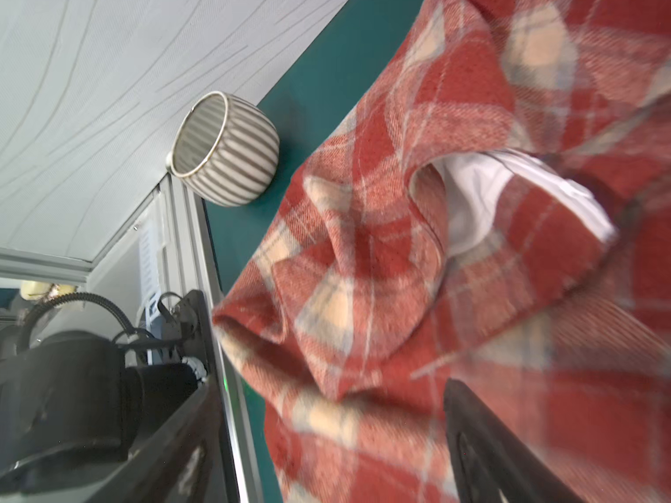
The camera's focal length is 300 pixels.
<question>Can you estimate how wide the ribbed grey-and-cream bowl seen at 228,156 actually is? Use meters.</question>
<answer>I'd say 0.115 meters.</answer>
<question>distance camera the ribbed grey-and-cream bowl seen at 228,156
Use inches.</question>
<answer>About 10.8 inches.</answer>
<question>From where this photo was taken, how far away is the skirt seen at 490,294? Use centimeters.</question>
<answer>Approximately 15.6 centimeters.</answer>
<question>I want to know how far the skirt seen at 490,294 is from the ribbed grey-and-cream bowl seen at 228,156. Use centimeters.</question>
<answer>About 23.1 centimeters, straight-line.</answer>
